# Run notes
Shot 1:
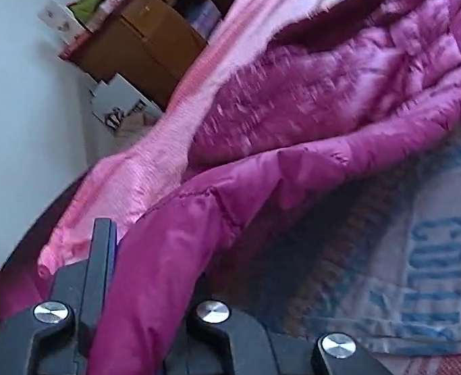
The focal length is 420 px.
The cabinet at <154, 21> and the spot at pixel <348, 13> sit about 165.9 cm from each other.
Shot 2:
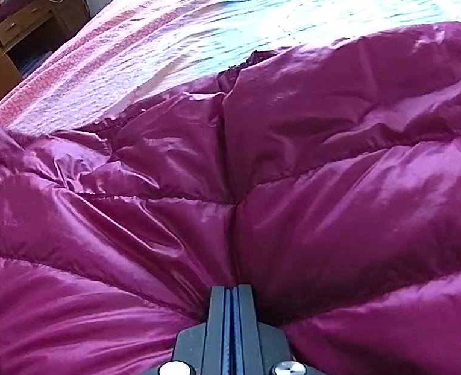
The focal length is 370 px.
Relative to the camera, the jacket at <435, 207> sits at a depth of 9.3 cm.
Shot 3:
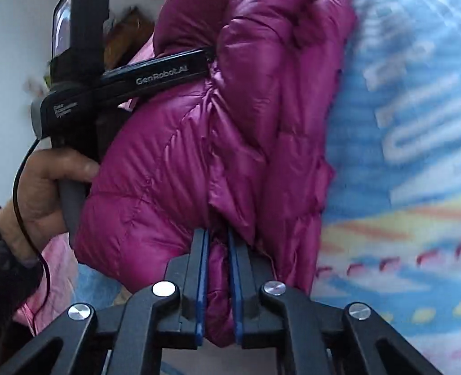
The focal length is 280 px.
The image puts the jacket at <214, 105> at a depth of 12.6 cm.
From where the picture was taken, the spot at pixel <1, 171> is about 145.6 cm away.
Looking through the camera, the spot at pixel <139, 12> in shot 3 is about 199.4 cm away.
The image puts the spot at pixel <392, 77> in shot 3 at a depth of 12.4 cm.
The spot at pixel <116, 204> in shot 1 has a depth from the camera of 67.2 cm.
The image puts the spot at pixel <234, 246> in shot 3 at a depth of 10.5 cm.
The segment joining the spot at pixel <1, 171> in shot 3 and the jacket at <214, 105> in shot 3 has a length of 207.5 cm.
